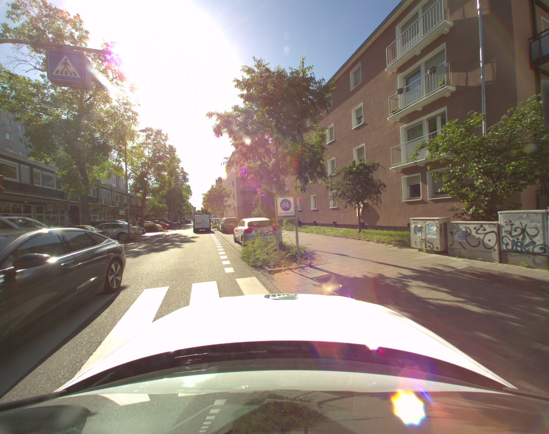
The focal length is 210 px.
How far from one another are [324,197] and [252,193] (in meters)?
27.7

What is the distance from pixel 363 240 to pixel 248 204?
34.5 m

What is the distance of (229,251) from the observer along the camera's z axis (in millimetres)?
9340

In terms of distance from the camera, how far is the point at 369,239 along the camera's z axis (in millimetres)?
9710

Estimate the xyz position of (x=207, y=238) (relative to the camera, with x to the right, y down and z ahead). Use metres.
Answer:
(-5.20, 1.66, 15.12)

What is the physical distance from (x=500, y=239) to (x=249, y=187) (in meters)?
42.0

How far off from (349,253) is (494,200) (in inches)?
174

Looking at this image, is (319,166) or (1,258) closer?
(1,258)

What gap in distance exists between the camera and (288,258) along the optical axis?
666 centimetres

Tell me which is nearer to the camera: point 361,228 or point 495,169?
point 495,169

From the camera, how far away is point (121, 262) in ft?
15.6

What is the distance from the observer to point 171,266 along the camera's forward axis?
6564mm

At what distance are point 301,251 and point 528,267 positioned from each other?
5.57 meters

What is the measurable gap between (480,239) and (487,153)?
2330mm

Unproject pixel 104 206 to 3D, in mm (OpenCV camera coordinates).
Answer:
(-22780, -1185, 26992)

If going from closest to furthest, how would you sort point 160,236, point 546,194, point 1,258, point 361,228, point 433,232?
point 1,258 → point 433,232 → point 546,194 → point 361,228 → point 160,236

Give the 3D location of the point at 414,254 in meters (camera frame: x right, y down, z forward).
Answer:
(4.33, 1.21, 6.52)

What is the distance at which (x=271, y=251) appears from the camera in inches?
268

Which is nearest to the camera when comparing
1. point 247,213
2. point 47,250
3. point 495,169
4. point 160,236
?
point 47,250

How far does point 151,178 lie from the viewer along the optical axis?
96.0 feet

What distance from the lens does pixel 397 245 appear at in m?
8.23

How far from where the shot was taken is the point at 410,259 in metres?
5.96
